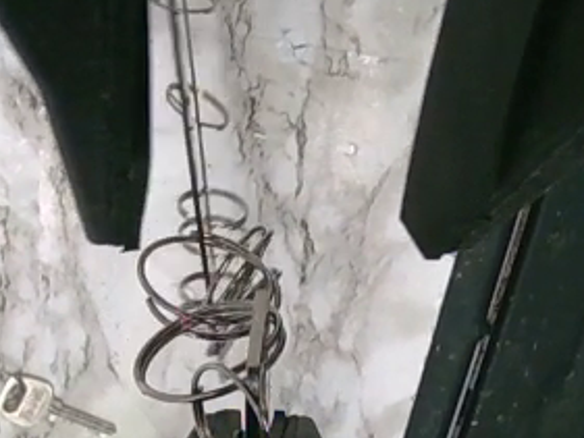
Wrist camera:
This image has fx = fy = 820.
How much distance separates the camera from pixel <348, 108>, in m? 0.332m
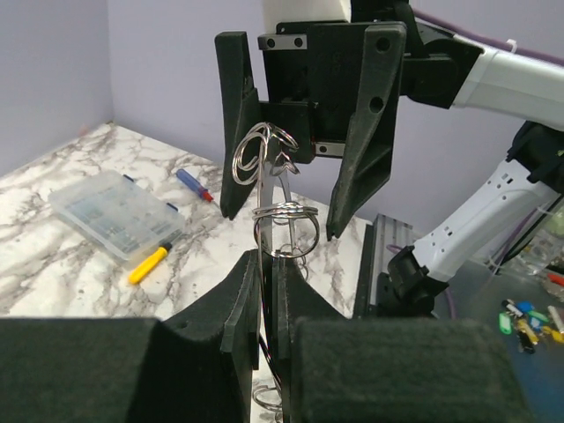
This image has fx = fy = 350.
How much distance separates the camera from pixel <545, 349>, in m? 0.668m
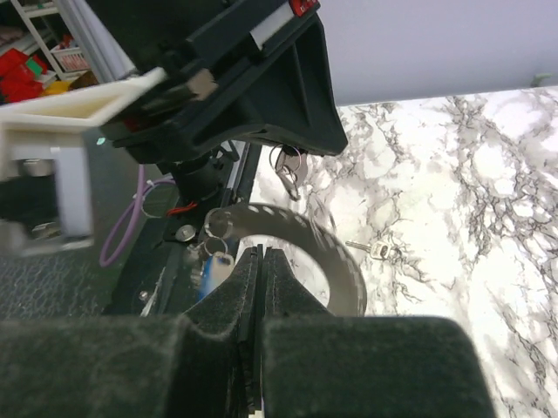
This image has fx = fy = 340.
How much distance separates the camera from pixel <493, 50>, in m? 0.613m
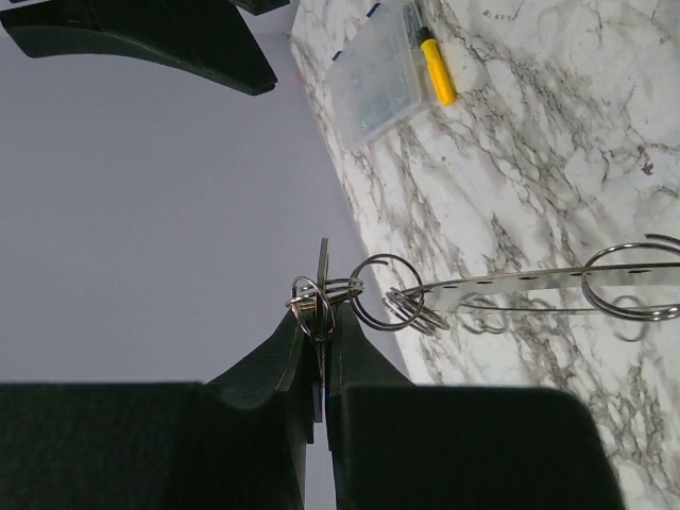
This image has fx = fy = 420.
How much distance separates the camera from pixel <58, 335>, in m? 0.594m
